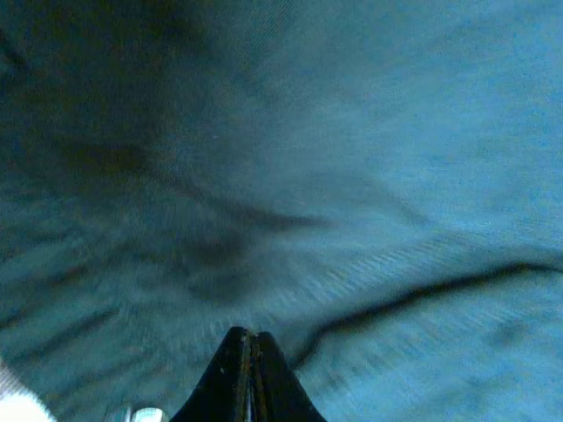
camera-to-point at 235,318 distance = 15.1 centimeters
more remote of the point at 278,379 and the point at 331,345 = the point at 331,345
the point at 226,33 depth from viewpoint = 10.9 centimeters
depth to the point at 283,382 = 6.5 centimeters
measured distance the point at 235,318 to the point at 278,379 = 8.8 centimeters
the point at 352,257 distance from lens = 15.5 centimeters
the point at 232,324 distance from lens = 15.2 centimeters
